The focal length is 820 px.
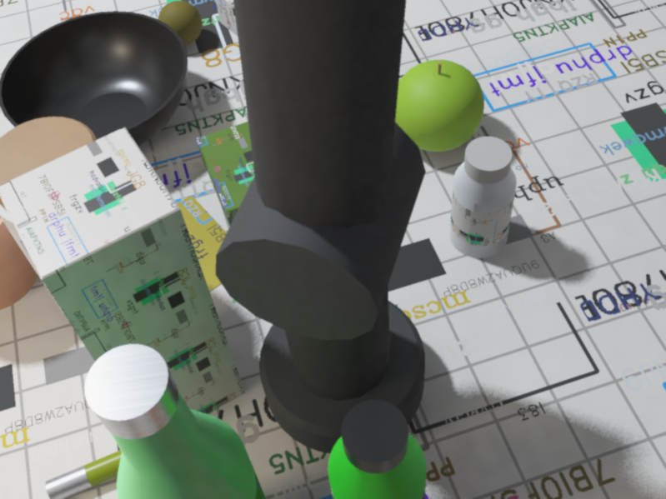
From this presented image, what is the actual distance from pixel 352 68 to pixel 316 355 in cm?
21.3

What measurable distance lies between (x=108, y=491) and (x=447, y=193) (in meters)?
0.322

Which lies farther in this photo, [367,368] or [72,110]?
[72,110]

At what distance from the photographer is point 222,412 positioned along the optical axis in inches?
21.04

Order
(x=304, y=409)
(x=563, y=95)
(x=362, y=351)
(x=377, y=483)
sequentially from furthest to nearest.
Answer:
1. (x=563, y=95)
2. (x=304, y=409)
3. (x=362, y=351)
4. (x=377, y=483)

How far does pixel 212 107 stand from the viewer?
27.63 inches

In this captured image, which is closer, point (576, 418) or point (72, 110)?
point (576, 418)

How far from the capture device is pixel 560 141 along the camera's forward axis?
2.138 ft

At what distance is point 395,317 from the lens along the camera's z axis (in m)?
0.527

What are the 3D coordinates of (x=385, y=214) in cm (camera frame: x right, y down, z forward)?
(2.4, -1.6, 37.3)

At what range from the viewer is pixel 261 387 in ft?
1.782

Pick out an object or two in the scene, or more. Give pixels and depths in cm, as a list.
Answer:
- box [124,263]: 38.7 cm
- battery [83,476]: 50.1 cm
- bottle [377,456]: 35.7 cm

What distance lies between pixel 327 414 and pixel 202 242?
189 millimetres

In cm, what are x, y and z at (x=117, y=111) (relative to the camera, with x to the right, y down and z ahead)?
(-18.5, -11.9, 70.1)

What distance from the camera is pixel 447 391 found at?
53.3cm

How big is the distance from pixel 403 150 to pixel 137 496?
19.6cm

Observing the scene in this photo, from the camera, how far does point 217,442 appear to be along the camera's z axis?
0.347 meters

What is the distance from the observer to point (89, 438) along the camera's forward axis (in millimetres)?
530
